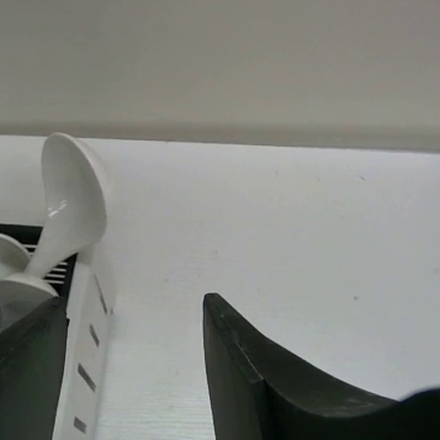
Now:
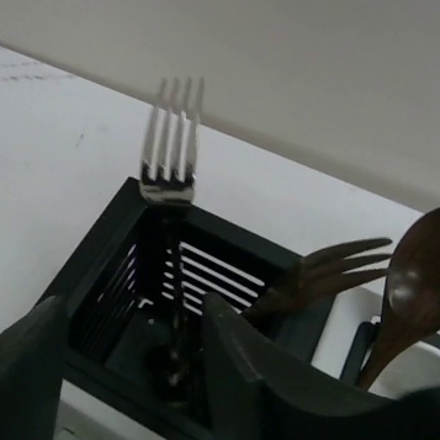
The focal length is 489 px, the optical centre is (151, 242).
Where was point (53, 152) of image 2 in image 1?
out of view
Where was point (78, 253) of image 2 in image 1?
out of view
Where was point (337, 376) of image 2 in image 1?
out of view
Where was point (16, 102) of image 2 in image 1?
out of view
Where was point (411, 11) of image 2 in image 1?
out of view
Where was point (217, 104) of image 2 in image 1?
out of view
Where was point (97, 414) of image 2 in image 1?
out of view
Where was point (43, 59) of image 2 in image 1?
out of view
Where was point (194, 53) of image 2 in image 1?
out of view
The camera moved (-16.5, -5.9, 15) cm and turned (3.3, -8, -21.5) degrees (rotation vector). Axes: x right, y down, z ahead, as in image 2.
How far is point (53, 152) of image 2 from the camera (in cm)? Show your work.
Match in image 1: out of view, so can't triangulate
Depth: about 40.3 cm
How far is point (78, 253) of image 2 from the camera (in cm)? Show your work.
Match in image 1: out of view, so can't triangulate
Depth: about 21.1 cm
